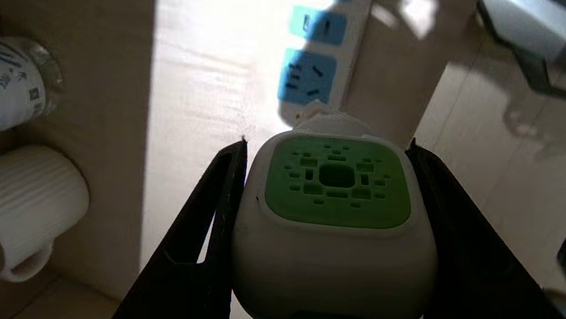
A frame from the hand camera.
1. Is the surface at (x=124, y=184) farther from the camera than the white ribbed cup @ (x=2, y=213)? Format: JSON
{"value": true}
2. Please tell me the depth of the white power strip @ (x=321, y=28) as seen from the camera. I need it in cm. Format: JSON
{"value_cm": 21.6}
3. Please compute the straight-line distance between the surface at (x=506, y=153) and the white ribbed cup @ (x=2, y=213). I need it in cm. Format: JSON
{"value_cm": 118.0}
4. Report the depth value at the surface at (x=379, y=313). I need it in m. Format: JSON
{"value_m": 0.077}
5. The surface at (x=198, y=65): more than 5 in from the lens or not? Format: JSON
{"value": true}
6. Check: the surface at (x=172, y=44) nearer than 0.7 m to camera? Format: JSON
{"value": true}
